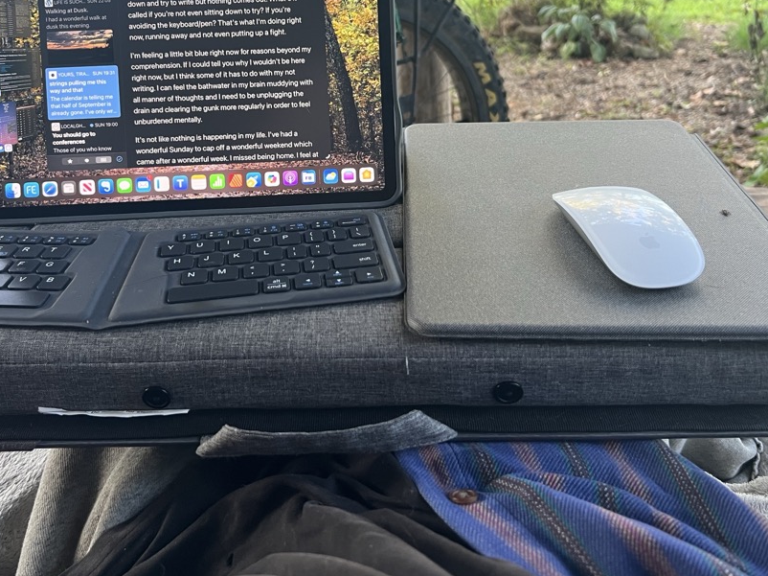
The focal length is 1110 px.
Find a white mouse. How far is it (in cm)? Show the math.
Position in the image: (634, 235)
Opposite edges: (561, 192), (699, 273)
Size in pixels = √((699 − 561)² + (273 − 192)²) = 160 px
Actual size ≈ 9.2 cm
Distance from the camera = focal length × actual size / size in pixels = 1110 × 9.2 / 160 = 63.8 cm
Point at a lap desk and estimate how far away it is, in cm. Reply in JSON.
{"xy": [382, 365], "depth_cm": 60.1}
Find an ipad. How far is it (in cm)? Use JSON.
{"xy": [181, 51], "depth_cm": 75.1}
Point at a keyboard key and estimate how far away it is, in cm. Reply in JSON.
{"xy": [4, 298], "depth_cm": 64.3}
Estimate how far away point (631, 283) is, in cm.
60.8
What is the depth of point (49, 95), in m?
0.748
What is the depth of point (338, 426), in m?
0.606
